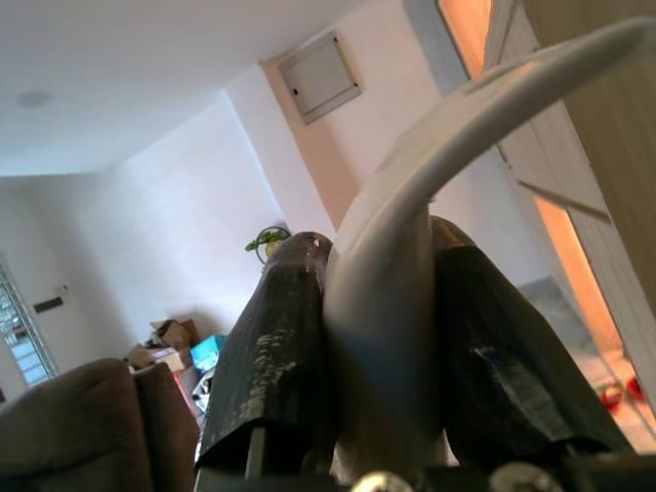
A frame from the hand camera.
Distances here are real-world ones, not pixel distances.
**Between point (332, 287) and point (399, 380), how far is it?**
1.9cm

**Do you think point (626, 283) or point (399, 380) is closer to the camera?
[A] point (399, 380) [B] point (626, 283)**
[A]

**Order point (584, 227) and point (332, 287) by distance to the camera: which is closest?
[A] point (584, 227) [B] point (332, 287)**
[B]

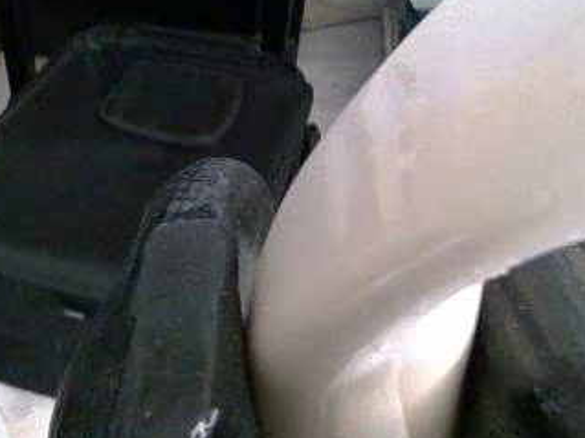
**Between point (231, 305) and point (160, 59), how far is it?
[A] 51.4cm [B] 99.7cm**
[B]

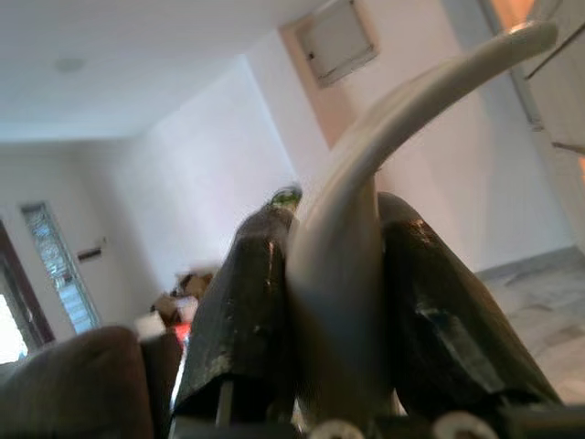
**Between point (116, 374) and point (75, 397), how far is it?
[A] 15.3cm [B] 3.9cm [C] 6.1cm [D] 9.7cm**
[D]

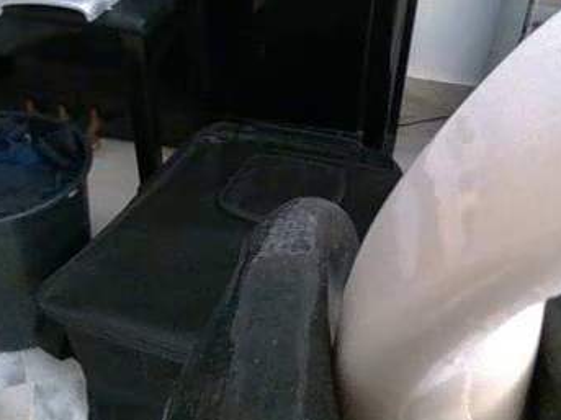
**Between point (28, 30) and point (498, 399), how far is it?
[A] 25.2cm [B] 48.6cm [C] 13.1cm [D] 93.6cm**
[D]

